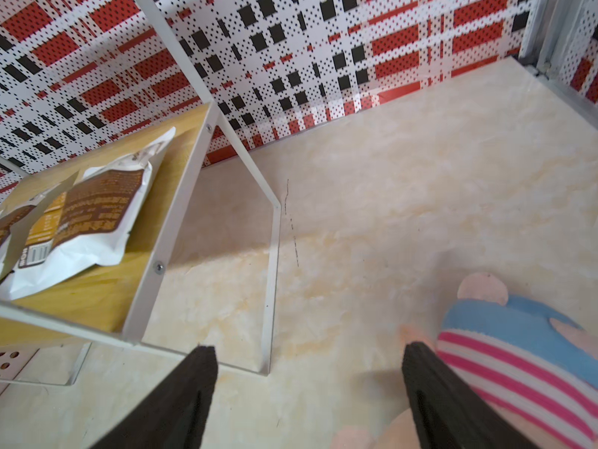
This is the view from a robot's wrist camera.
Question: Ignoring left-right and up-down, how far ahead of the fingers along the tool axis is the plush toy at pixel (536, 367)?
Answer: 1.0 in

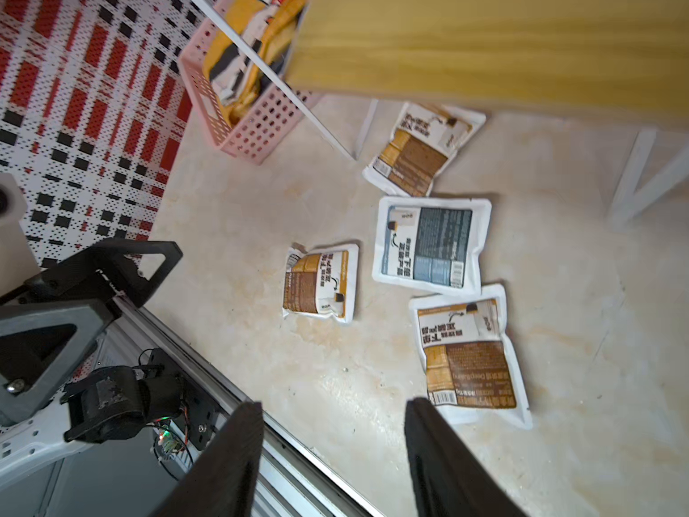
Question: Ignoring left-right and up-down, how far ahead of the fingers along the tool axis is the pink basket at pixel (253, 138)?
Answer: 16.7 in

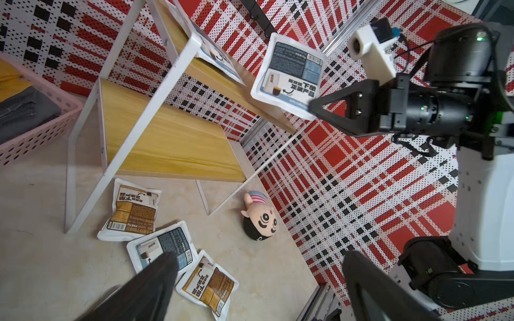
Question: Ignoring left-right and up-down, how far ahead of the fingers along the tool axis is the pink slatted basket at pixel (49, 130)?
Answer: 9.5 in

